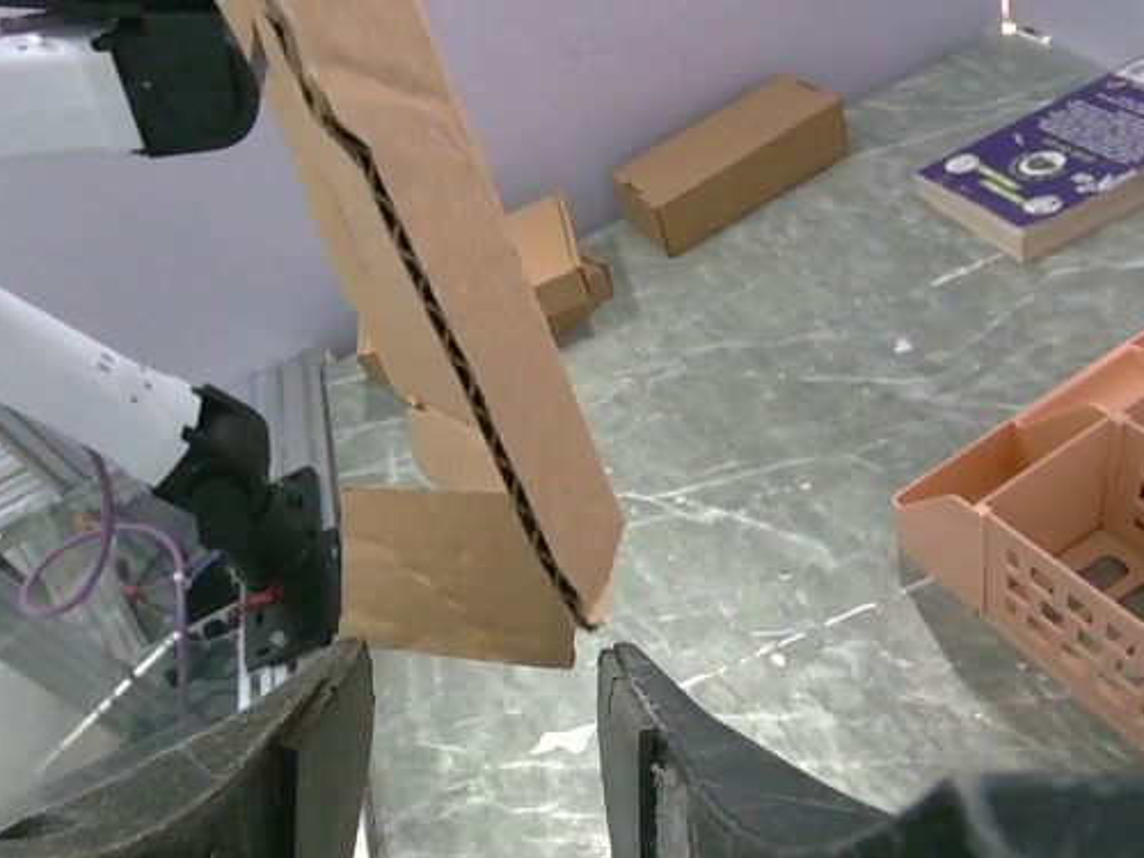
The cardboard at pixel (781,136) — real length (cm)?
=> 19.9 cm.
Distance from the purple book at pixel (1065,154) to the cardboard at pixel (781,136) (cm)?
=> 21.4 cm.
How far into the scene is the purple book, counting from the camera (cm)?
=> 64.8 cm.
